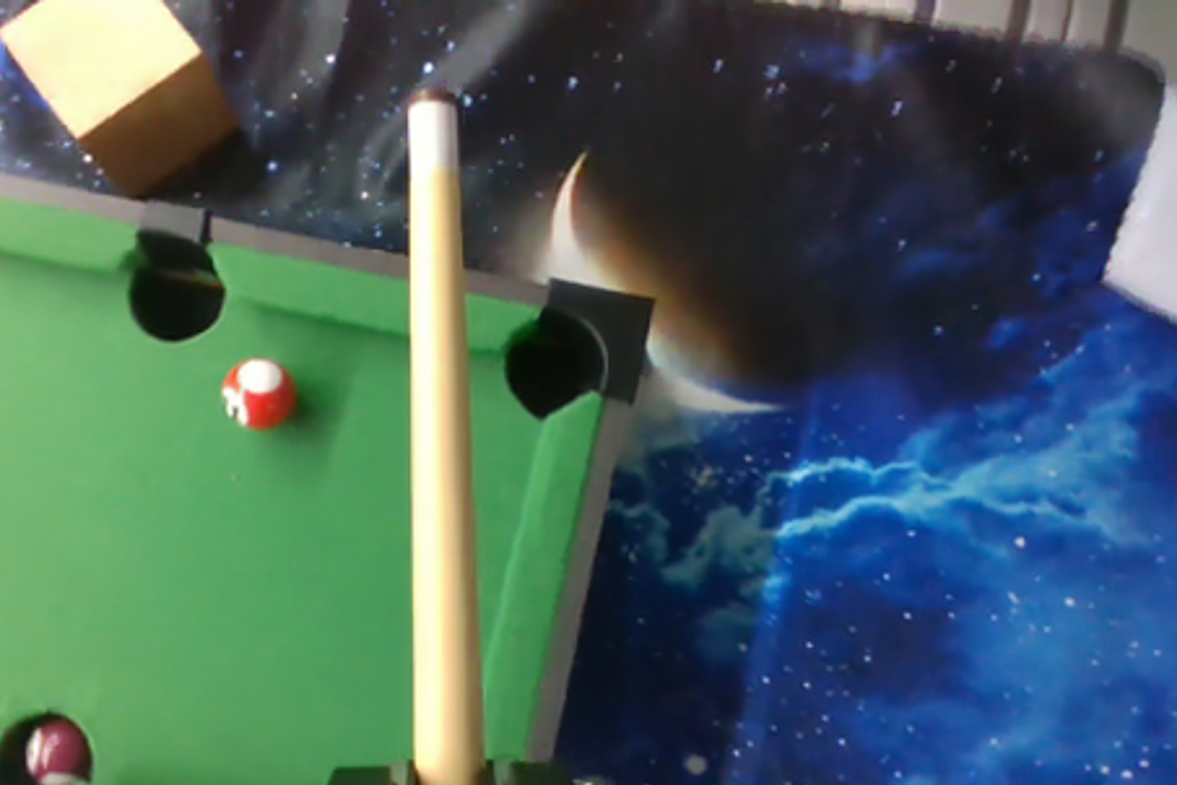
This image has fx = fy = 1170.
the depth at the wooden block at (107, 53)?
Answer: 44.6 centimetres, roughly.
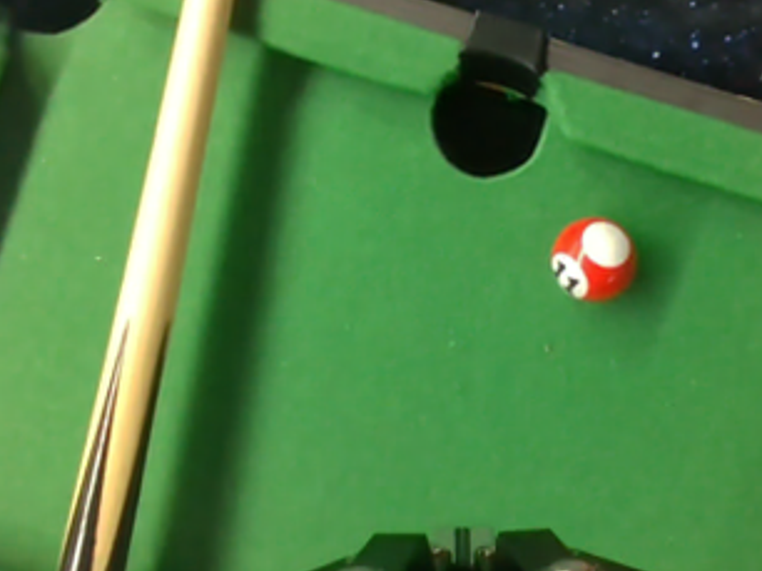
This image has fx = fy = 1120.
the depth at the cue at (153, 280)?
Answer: 31.4 centimetres, roughly.
